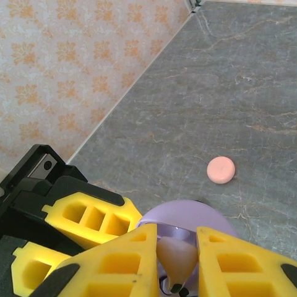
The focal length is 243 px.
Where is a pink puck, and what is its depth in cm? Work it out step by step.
Position in the image: (220, 170)
Edge pixels: (211, 180), (231, 159)
Span in pixels = √((231 - 211)² + (180 - 159)²) = 29 px
True span ≈ 5.0 cm
Distance = focal length · true span / span in pixels = 243 · 5.0 / 29 = 41.9 cm
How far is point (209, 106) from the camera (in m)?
0.518
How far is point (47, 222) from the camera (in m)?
0.119
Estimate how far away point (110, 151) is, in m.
0.592
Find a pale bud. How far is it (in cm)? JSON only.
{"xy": [177, 263], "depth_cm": 8.5}
